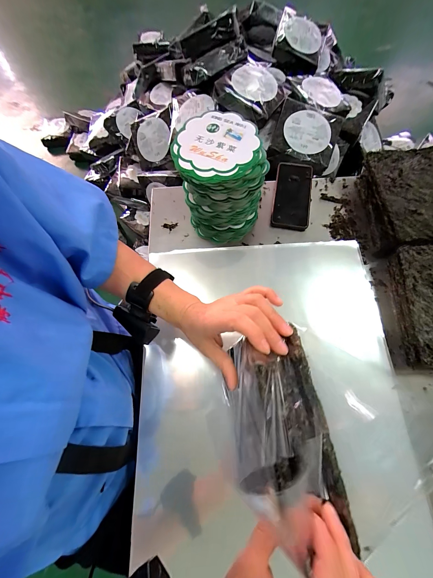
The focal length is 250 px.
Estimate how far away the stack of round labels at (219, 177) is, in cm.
46.7
